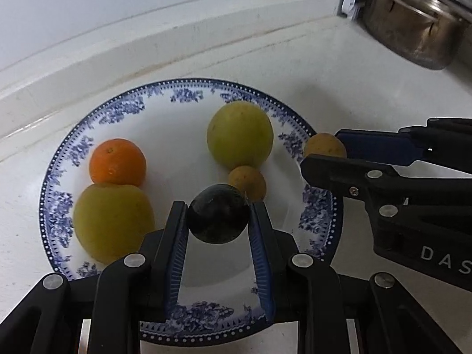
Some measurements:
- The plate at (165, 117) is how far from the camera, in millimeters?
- about 233 millimeters
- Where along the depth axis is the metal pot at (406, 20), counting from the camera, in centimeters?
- about 30.7 centimeters
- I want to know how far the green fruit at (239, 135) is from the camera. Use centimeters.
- about 18.0 centimeters
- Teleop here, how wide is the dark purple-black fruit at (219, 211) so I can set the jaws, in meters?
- about 0.027 meters
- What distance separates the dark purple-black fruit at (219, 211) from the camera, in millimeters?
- about 108 millimeters
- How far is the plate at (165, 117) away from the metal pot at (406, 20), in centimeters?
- about 36.8 centimeters
